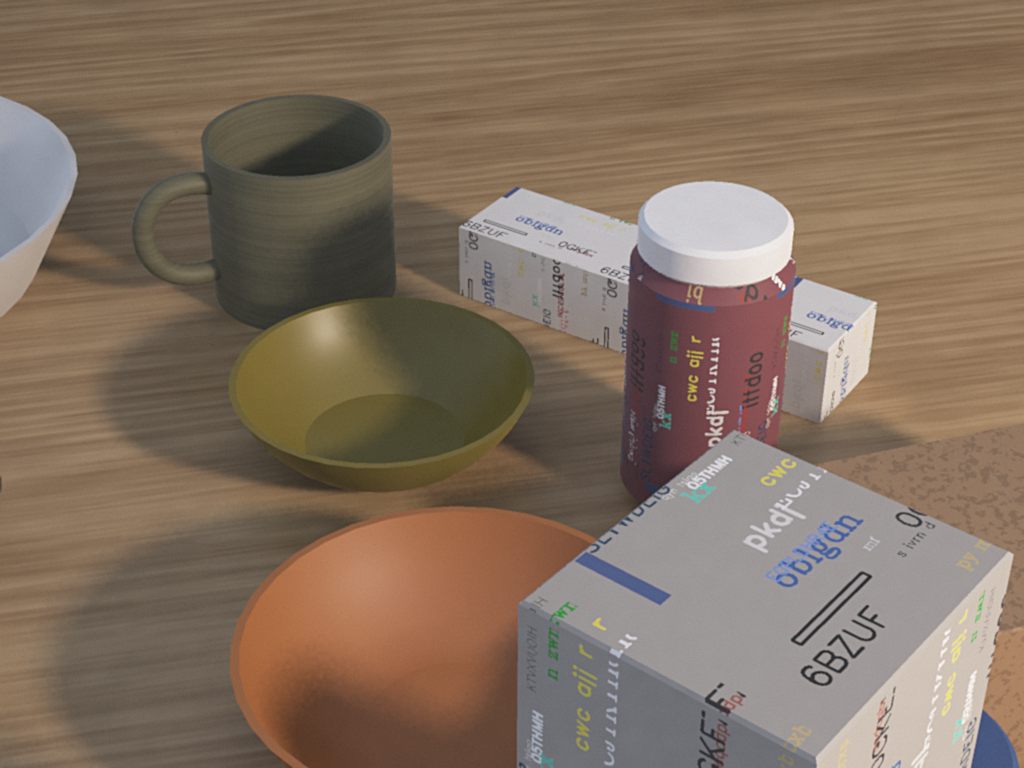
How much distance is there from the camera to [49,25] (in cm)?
112.7

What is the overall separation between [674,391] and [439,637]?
126 mm

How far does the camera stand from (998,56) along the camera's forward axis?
1.10 m

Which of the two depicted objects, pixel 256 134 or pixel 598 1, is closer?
pixel 256 134

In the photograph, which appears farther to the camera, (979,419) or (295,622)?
(979,419)

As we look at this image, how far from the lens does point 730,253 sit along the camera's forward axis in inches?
25.89

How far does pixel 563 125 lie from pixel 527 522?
15.84 inches

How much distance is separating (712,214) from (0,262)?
32.0cm

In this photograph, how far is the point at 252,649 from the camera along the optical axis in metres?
0.62

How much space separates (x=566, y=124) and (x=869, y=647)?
70.0cm

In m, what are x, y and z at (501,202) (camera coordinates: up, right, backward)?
(0.085, -0.005, -0.866)

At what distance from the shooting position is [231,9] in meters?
1.15

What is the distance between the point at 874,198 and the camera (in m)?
0.95

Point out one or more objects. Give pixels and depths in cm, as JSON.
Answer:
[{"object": "bowl", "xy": [381, 391], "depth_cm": 79.4}, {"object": "jar", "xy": [704, 327], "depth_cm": 67.1}]

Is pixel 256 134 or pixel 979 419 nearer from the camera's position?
pixel 979 419

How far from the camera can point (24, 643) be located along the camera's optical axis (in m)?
0.67

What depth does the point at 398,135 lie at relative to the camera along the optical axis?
1.01 m

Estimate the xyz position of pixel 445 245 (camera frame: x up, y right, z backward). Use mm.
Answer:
(68, -33, -908)
